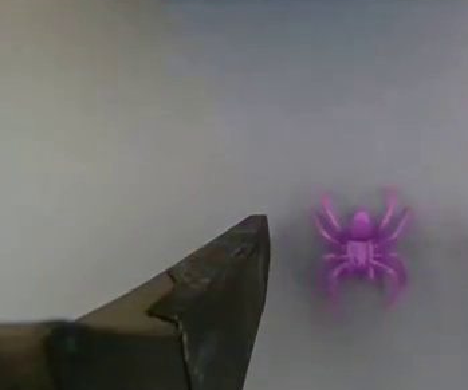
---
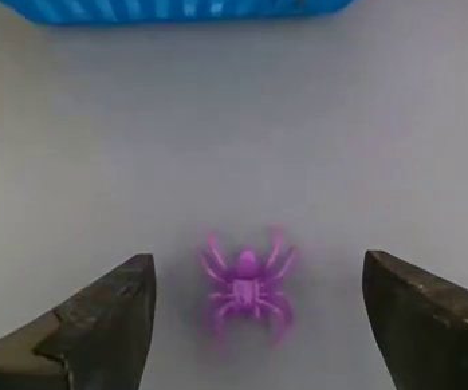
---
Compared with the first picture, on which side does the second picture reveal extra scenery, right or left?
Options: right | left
right
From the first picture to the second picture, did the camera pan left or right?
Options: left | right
right
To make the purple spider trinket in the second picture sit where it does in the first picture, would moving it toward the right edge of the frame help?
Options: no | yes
yes
